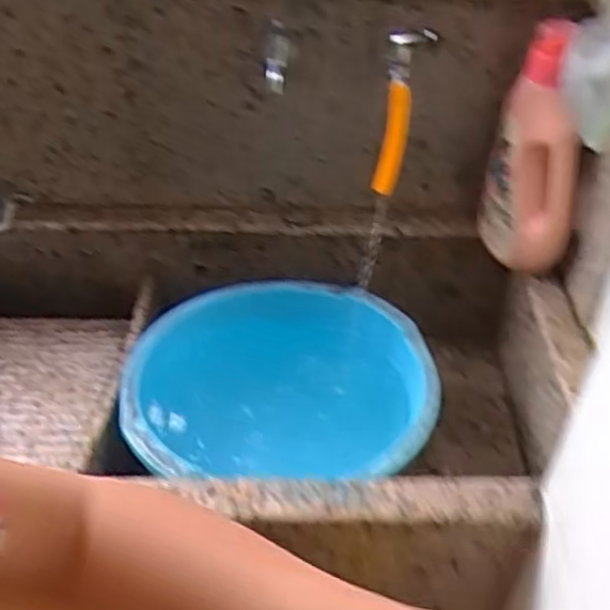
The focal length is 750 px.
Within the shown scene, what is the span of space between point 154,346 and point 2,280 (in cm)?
36.4

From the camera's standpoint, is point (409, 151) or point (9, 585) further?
point (409, 151)

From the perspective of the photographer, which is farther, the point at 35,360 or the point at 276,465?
the point at 35,360

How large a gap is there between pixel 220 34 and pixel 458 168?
14.05 inches

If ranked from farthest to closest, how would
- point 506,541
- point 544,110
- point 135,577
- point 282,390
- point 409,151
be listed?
point 409,151 → point 282,390 → point 544,110 → point 506,541 → point 135,577

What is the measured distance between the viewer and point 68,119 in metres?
1.036

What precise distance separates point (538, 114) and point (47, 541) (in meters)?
0.703

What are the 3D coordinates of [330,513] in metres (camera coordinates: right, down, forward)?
(0.024, 0.199, 0.708)

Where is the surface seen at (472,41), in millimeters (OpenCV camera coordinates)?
(198, -312, 888)

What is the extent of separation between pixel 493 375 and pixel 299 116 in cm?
49.8

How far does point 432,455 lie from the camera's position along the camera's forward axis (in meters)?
1.041

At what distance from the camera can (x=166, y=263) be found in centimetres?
112.6

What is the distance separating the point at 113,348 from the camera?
101.4 cm

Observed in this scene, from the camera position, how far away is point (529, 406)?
3.269 feet

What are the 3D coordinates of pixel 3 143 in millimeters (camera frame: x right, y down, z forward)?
(-408, -218, 1039)

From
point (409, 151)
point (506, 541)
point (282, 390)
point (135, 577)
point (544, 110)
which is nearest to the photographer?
point (135, 577)

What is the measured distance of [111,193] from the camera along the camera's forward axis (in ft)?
3.562

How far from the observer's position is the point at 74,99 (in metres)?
1.011

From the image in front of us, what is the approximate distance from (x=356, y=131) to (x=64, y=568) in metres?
0.776

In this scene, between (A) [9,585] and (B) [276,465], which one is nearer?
(A) [9,585]

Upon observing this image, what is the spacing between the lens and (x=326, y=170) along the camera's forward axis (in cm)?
107.1

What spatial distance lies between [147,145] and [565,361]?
62.1 cm

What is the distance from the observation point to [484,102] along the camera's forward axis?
947mm
